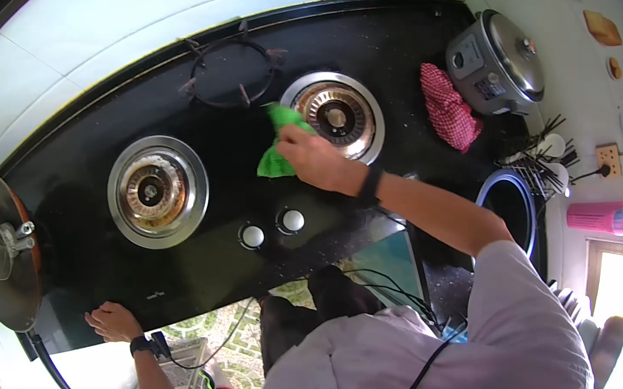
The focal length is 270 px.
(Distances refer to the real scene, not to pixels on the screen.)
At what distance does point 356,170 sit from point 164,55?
48.2 centimetres

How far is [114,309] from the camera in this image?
1.364 feet

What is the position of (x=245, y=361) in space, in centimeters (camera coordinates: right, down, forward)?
(-34.7, 92.4, 122.4)

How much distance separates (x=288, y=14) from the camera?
0.52 metres

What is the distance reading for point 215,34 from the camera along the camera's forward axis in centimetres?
48.3

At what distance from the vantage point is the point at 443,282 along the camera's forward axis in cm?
61.0

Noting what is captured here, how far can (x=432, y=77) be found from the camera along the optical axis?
578mm

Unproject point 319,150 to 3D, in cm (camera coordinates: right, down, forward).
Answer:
(1.2, -6.7, 40.3)

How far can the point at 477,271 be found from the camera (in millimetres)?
273

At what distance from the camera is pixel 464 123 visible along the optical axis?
1.840 ft

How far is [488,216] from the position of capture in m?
0.30

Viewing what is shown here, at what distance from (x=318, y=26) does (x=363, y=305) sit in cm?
67.1

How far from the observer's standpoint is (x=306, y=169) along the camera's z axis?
0.41 m

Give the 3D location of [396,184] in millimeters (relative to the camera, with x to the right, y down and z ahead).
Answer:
(126, -16, 378)

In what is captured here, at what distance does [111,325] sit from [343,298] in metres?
0.55
